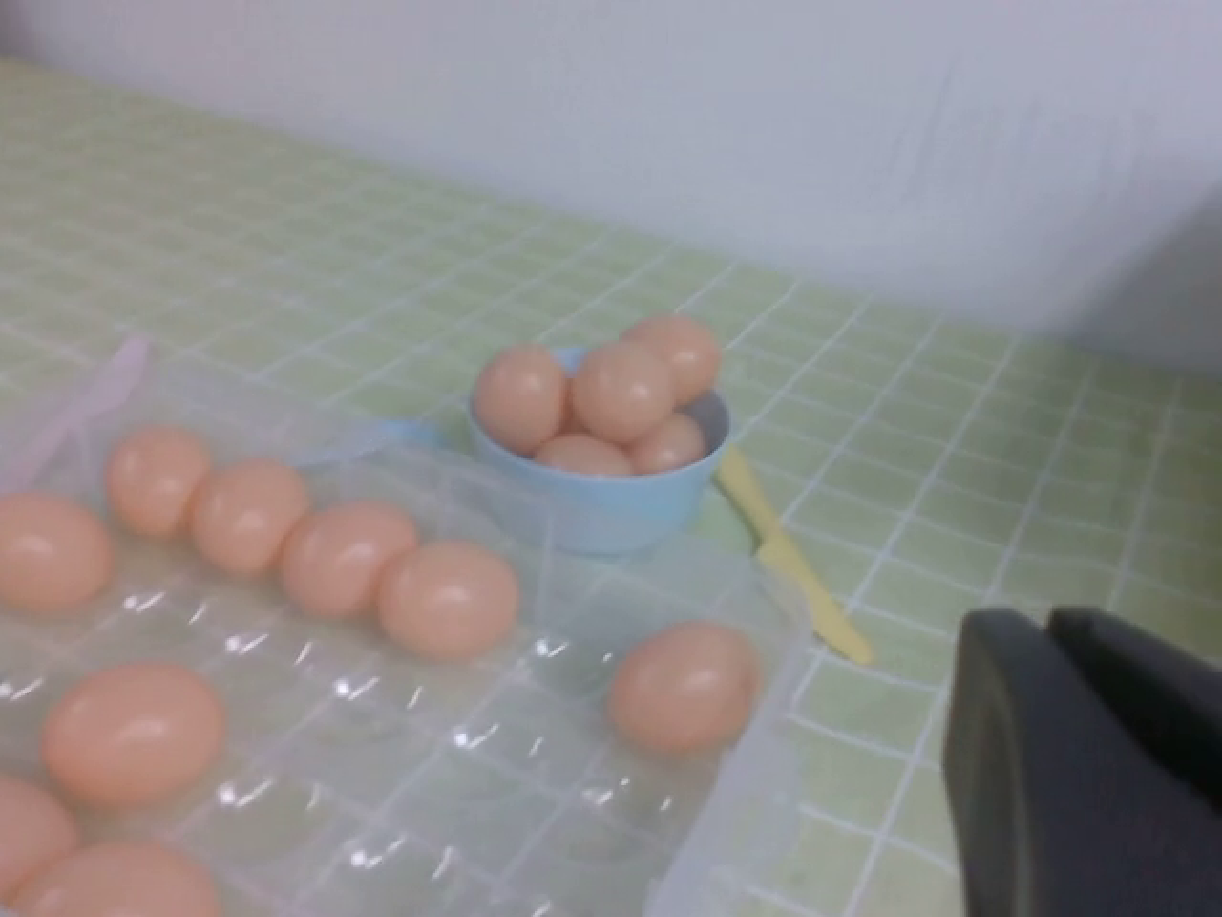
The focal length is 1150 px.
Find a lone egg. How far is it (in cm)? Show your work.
Position in the image: (686, 684)
Edge pixels: (684, 621), (684, 755)
Span in pixels = 755 - 621 = 134 px
Real span: about 4.6 cm
Distance = focal length * real span / span in pixels = 1150 * 4.6 / 134 = 39.5 cm
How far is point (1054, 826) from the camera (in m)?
0.077
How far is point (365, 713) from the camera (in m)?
0.405
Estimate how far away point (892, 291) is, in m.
0.768
